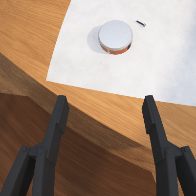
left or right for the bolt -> right
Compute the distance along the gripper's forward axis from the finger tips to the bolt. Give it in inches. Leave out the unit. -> 10.6
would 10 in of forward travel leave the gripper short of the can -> No.
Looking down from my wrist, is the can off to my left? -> No.
